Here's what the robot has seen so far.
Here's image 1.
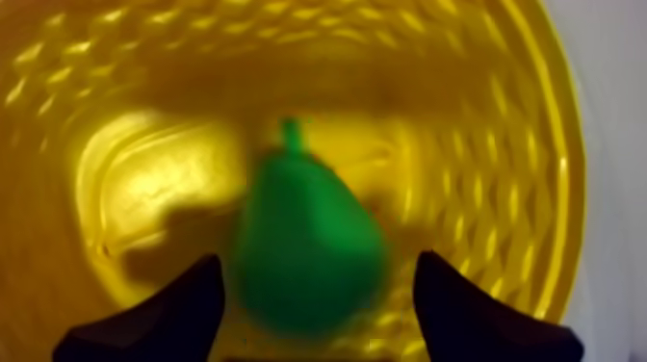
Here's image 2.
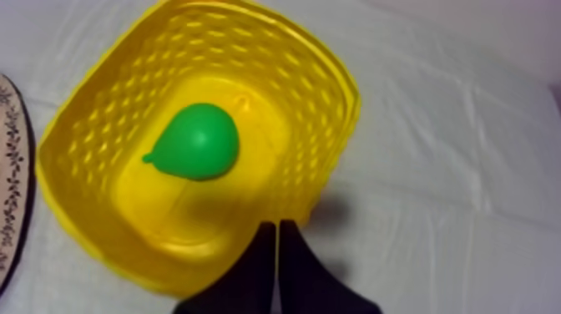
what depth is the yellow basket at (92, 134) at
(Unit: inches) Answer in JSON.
{"answer_in": 8.5}
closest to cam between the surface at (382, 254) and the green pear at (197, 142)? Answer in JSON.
{"answer": "green pear at (197, 142)"}
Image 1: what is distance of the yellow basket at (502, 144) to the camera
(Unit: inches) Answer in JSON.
{"answer_in": 5.6}
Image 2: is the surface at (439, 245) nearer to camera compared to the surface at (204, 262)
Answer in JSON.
{"answer": false}
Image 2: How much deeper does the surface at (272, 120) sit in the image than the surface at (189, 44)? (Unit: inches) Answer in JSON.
{"answer_in": 1.9}
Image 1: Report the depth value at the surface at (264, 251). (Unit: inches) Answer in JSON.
{"answer_in": 6.8}
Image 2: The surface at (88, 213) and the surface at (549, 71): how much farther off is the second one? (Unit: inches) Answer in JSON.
{"answer_in": 8.9}
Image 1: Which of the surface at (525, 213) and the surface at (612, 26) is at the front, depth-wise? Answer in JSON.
{"answer": "surface at (525, 213)"}
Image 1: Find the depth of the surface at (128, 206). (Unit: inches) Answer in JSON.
{"answer_in": 6.3}
